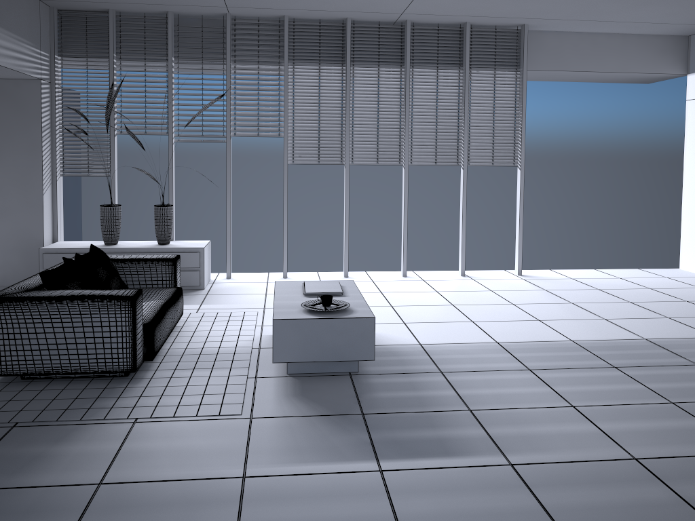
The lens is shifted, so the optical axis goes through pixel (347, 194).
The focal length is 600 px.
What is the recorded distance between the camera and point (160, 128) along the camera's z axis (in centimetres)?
692

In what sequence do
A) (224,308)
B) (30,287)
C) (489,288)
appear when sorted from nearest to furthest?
(30,287) < (224,308) < (489,288)

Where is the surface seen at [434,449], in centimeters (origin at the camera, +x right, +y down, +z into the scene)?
(42, 123, 287)

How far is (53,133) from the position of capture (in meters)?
6.68

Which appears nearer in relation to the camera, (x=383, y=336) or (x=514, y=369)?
(x=514, y=369)

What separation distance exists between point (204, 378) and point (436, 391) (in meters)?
1.45

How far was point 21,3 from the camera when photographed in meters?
5.89

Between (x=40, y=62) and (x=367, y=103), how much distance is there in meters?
3.61

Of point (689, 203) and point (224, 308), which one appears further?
point (689, 203)

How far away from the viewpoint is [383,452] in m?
2.84

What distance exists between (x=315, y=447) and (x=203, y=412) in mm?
742

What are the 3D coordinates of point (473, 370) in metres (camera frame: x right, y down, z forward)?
(0.84, 1.17, 3.98)

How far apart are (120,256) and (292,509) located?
334 cm

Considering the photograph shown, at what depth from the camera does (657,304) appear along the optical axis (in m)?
5.89

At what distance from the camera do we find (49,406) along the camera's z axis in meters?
3.32

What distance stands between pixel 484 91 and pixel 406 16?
1.34 metres

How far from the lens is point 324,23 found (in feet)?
23.2

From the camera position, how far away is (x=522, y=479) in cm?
261

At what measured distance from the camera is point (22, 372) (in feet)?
11.8

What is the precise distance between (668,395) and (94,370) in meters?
3.46

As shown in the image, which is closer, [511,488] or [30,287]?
[511,488]

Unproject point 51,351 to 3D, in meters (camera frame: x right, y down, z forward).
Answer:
(-1.79, 0.95, 3.61)

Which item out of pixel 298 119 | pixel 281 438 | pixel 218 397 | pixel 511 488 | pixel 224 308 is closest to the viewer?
pixel 511 488
